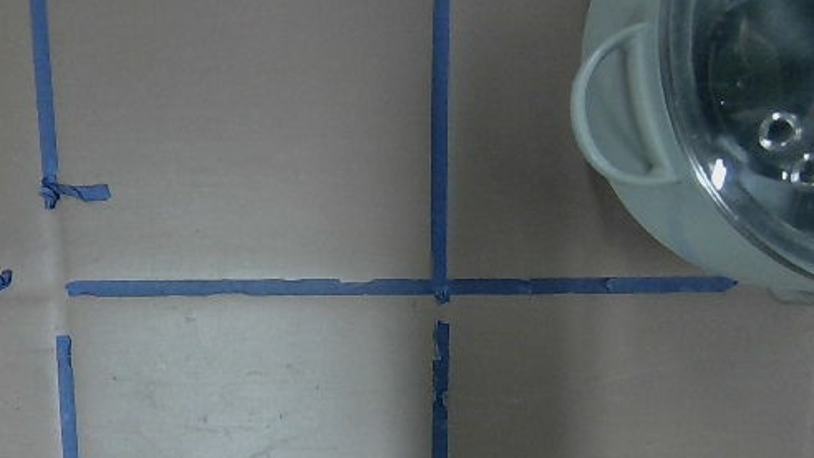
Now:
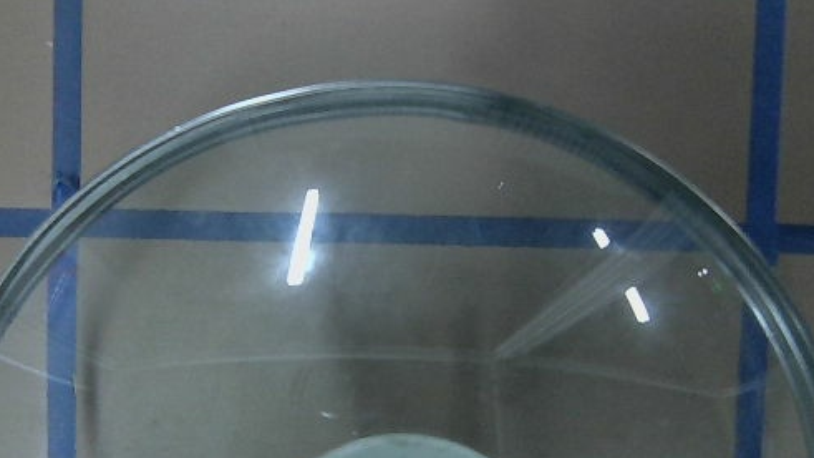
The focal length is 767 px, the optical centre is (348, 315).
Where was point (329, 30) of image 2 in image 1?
out of view
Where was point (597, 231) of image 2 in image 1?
out of view
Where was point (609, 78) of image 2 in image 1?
out of view
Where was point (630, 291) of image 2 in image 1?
out of view
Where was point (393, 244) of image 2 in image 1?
out of view
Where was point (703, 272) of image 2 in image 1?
out of view
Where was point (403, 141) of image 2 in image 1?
out of view
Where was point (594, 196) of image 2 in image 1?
out of view
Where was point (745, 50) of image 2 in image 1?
out of view
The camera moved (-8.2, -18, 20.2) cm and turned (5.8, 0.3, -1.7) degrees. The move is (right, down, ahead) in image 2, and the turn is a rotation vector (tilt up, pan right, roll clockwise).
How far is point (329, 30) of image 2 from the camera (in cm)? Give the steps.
Match in image 1: out of view, so can't triangulate
Depth ≈ 25.9 cm
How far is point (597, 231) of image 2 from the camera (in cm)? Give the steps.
Match in image 1: out of view, so can't triangulate
Depth ≈ 25.6 cm
